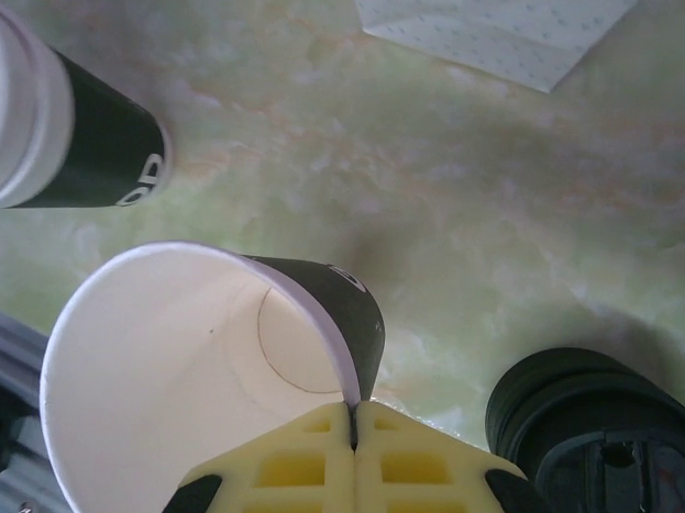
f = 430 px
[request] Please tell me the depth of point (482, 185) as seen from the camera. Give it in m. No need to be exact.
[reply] 0.24 metres.
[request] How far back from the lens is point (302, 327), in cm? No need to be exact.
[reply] 19 centimetres.
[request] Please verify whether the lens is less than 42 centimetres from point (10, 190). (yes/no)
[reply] Yes.
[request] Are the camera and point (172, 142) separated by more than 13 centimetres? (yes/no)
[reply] Yes.
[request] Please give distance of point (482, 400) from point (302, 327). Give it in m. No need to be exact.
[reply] 0.12 metres.
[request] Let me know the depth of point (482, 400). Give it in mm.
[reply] 243 millimetres.
